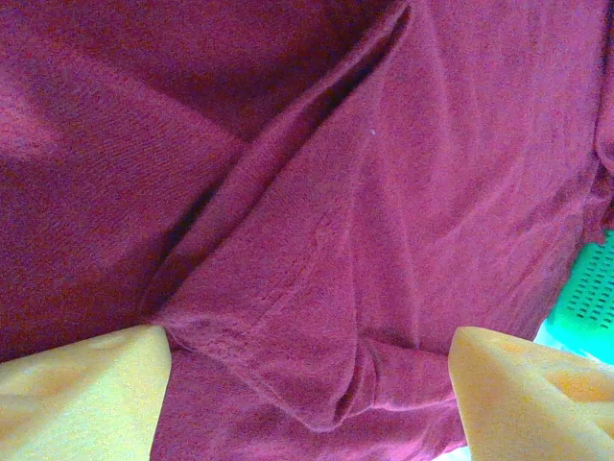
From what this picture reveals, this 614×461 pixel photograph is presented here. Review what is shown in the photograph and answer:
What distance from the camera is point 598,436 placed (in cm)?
5.3

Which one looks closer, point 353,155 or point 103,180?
point 103,180

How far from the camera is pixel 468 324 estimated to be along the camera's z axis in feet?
0.861

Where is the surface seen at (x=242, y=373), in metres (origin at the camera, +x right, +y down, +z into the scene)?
(-0.019, 0.042, 0.110)

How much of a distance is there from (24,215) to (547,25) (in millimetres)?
235

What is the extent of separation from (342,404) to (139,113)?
123 millimetres

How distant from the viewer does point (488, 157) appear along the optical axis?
194 millimetres

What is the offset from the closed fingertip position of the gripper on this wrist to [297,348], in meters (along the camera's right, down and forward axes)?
(-0.003, 0.008, 0.022)

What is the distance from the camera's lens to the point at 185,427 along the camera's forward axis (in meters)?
0.115

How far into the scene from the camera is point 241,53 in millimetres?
88

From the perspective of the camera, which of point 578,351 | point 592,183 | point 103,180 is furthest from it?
point 578,351

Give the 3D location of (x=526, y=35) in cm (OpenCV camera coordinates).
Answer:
(10.5, -9.2, 17.7)

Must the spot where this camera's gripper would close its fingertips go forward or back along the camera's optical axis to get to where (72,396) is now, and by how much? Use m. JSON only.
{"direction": "back", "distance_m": 0.034}

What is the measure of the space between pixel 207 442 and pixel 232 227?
0.077m

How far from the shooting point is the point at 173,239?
0.301ft

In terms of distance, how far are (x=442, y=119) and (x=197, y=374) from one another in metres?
0.131

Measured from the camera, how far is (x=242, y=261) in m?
0.099

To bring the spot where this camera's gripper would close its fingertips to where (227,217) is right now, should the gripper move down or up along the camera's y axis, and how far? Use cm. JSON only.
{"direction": "up", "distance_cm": 3.3}

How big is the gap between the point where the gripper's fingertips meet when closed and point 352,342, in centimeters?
4.5

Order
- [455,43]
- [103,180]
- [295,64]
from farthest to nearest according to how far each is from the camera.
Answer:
1. [455,43]
2. [295,64]
3. [103,180]

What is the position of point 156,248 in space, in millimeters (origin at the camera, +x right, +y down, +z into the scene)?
(-36, 5, 89)

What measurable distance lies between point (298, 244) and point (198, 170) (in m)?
0.035

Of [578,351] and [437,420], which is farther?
[578,351]

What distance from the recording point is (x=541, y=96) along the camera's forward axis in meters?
0.215

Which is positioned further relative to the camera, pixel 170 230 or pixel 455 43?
pixel 455 43

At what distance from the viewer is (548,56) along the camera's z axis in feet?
0.664
